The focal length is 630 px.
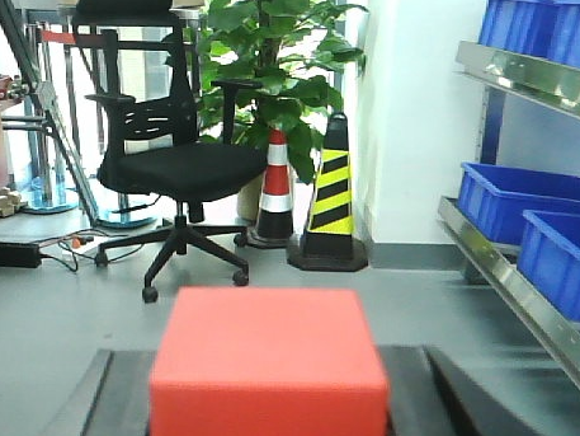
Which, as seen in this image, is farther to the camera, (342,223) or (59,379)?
(342,223)

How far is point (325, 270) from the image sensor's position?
250.4 centimetres

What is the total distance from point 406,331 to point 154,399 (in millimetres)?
2080

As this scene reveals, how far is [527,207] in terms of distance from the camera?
1851 mm

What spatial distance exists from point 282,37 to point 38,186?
1.59m

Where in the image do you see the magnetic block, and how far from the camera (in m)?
[268, 411], 0.080 m

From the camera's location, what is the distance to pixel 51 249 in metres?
2.65

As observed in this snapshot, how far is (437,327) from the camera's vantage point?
212.0 centimetres

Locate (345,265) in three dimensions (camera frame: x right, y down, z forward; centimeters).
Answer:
(22.1, 18.6, 250.6)

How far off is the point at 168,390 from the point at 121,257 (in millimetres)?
2607

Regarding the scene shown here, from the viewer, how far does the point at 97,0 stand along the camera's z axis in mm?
2257

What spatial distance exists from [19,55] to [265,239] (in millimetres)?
1217

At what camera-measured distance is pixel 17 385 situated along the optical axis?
175.6 cm

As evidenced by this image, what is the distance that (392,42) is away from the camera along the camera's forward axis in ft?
7.41

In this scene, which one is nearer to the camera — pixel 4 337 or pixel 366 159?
pixel 4 337

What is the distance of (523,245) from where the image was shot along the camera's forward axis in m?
1.72

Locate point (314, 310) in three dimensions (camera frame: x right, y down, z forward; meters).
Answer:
(0.004, 0.015, 0.099)
